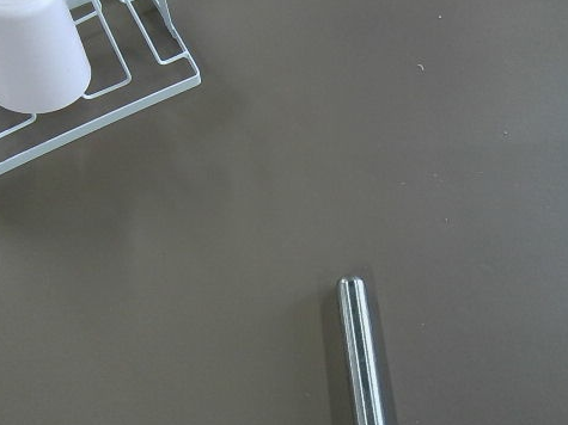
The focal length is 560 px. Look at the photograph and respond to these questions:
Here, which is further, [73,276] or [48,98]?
[73,276]

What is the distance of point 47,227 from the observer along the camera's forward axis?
47.0 cm

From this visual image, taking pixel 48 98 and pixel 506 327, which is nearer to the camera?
pixel 48 98

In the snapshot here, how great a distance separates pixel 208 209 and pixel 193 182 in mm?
29

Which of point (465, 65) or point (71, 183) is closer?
point (71, 183)

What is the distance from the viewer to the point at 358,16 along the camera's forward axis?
55.1cm

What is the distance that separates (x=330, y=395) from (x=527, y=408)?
15.9 cm

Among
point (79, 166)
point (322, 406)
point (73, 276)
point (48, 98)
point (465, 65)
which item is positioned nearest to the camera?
point (48, 98)

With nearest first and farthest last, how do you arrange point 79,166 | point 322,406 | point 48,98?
point 48,98
point 322,406
point 79,166

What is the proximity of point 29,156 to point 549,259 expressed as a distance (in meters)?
0.457

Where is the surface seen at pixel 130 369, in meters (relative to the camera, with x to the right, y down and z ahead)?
(-0.118, 0.122, 0.434)

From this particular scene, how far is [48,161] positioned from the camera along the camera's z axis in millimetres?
489

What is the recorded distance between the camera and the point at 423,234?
0.478 meters

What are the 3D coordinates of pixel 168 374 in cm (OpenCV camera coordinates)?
(-9.0, 12.6, 43.4)

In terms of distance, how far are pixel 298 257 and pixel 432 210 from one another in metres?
0.126

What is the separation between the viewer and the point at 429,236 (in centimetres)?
47.7

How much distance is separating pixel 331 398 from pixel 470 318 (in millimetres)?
133

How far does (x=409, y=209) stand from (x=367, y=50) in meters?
0.165

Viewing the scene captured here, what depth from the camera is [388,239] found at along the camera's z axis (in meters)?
0.476

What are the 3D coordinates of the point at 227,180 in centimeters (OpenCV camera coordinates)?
(-4.9, -2.8, 48.8)

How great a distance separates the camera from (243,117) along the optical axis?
0.510 metres

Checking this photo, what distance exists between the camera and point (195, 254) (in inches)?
18.34

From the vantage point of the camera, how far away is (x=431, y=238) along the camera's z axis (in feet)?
1.566
